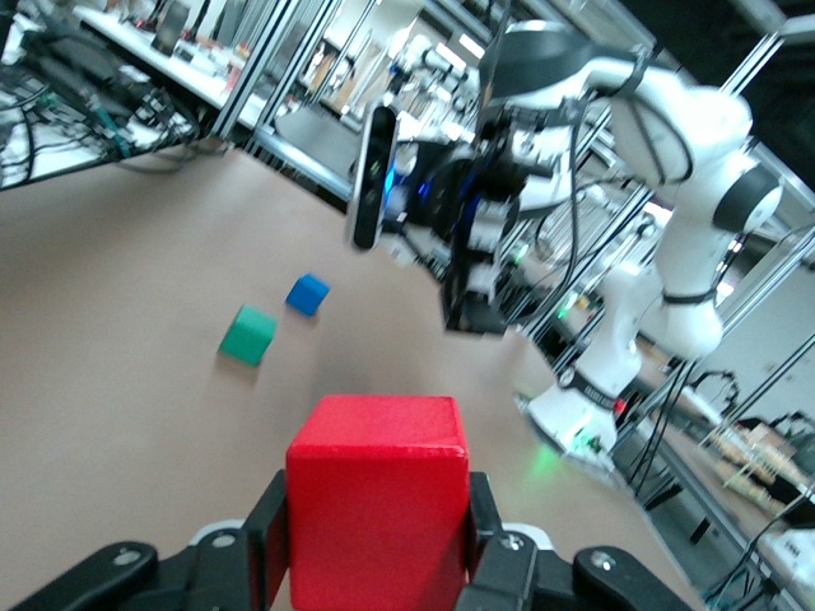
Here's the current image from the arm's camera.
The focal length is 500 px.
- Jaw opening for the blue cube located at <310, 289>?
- roughly 5.2 centimeters
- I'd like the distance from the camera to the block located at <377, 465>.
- roughly 13.1 centimeters
